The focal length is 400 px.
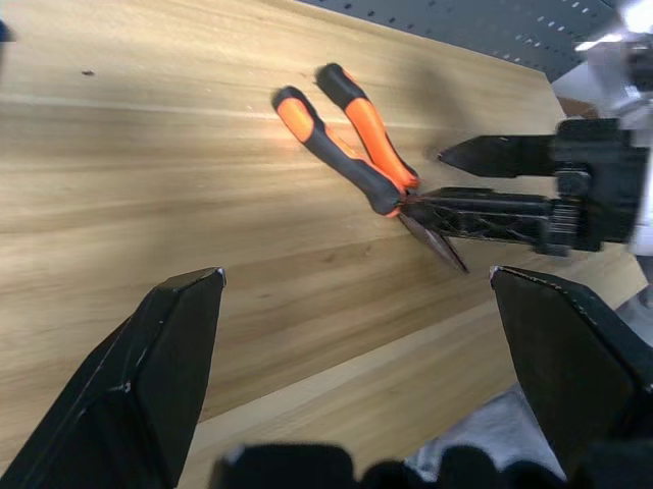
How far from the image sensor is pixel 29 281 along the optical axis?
0.460ft

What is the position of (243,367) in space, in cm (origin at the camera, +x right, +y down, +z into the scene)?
(-3.5, 5.1, 17.1)

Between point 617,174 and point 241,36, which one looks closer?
point 617,174

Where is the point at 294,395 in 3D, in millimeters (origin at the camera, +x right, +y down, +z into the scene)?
(-14, 67, 178)

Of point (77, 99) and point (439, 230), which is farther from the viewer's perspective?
point (439, 230)

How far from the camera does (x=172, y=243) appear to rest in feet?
0.562

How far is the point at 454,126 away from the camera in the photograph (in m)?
0.329

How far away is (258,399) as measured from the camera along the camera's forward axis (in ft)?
0.556

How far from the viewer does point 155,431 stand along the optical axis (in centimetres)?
6.5

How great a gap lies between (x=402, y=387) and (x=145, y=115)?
0.605 feet

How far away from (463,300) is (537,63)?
36.7 cm

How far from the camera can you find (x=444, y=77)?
13.75 inches

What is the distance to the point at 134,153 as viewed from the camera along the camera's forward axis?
175 mm

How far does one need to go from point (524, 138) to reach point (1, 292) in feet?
0.876

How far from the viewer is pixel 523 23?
1.286ft

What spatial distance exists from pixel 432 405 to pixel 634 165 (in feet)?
0.491

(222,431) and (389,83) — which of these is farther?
(389,83)

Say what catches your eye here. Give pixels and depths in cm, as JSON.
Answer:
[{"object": "pliers", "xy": [371, 130], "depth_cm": 25.4}]
